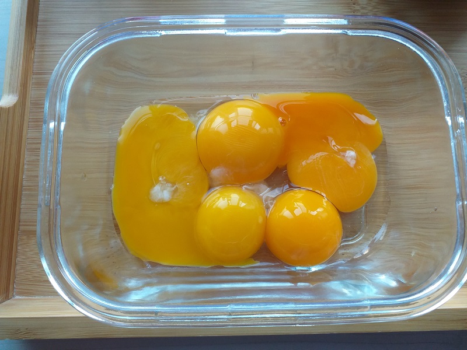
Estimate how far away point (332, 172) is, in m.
0.181
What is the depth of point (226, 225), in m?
0.167
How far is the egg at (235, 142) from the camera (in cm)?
19.0
